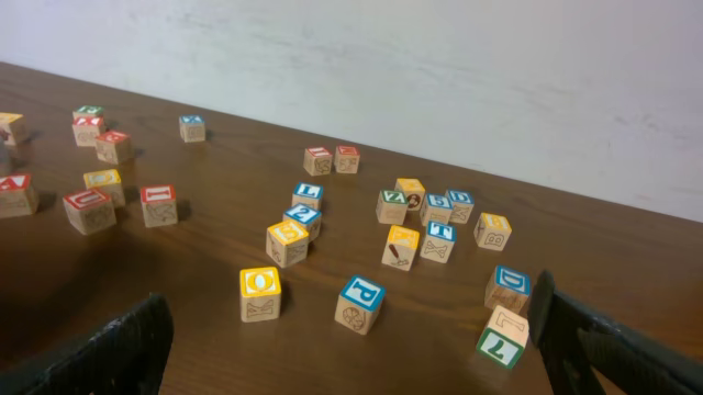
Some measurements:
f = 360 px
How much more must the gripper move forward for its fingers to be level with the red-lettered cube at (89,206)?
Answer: around 8.6 inches
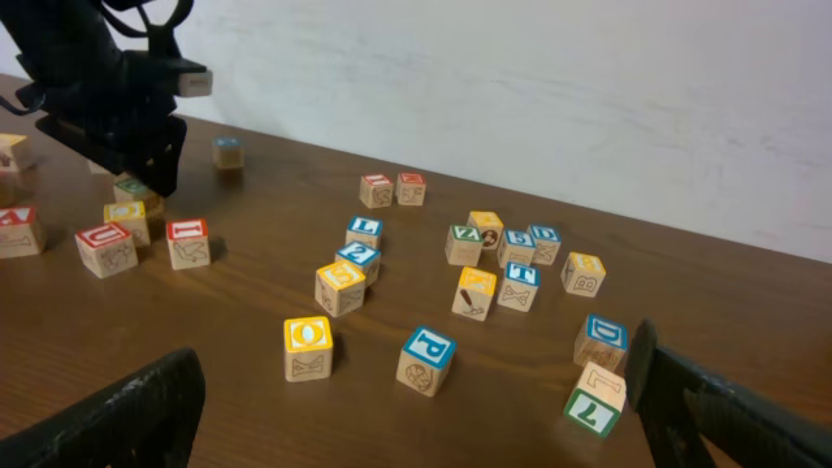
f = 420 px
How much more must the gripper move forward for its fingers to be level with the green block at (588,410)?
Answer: around 5.4 inches
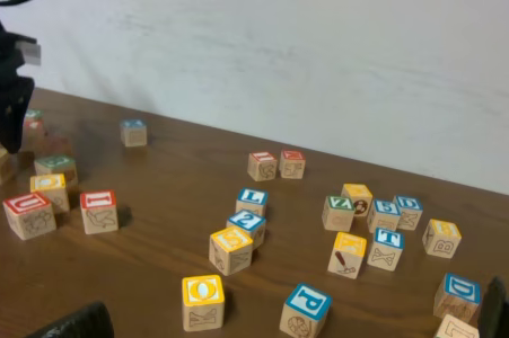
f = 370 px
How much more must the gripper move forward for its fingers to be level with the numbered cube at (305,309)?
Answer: around 5.8 inches
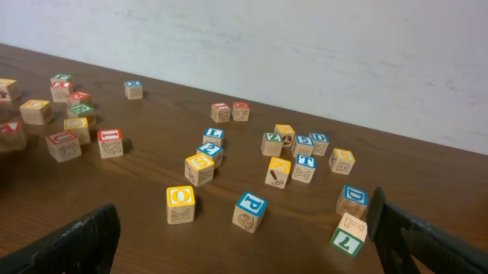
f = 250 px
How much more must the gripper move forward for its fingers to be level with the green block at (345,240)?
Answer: around 5.4 inches
